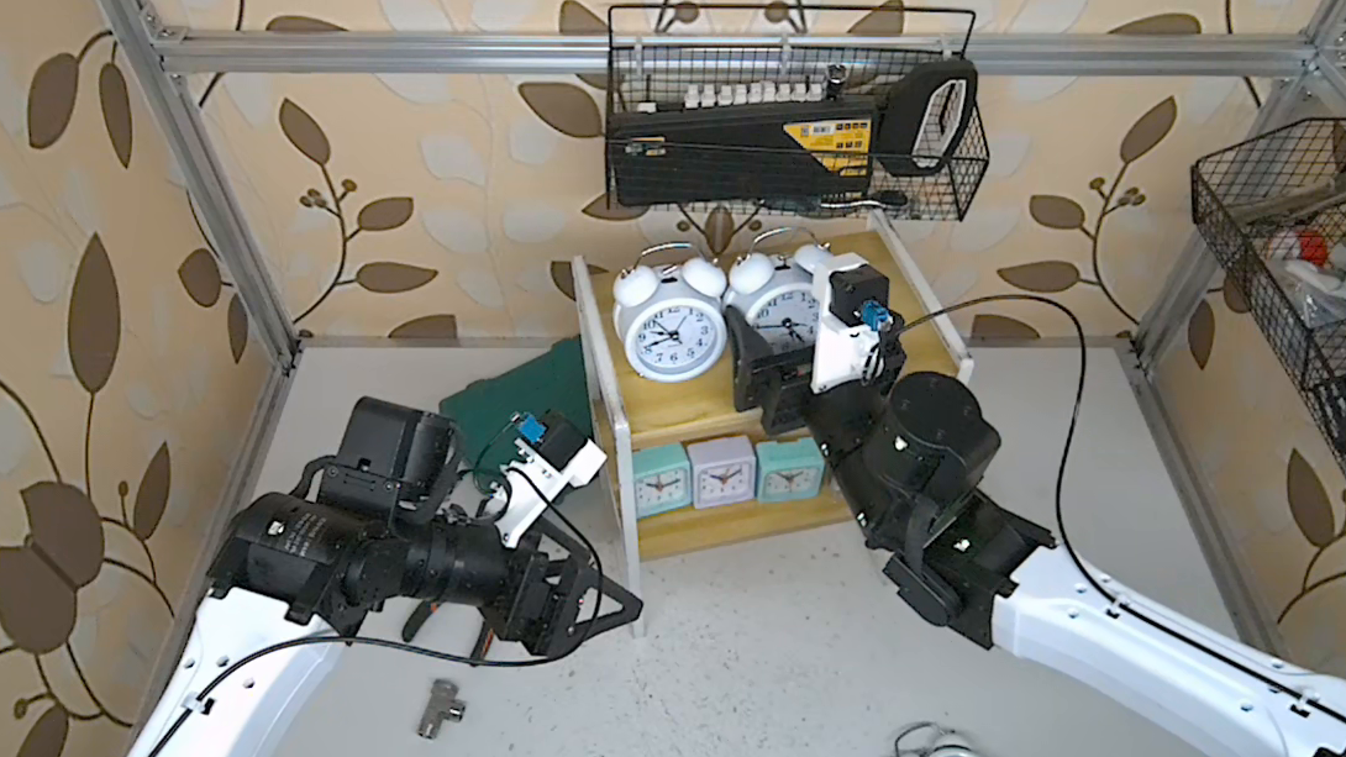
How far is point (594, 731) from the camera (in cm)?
90.1
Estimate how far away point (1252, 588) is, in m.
1.055
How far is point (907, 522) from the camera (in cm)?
56.9
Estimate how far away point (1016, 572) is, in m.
0.552
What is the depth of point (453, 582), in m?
0.580
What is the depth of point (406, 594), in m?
0.576
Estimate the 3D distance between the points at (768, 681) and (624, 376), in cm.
39.7
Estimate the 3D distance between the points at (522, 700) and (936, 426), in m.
0.560
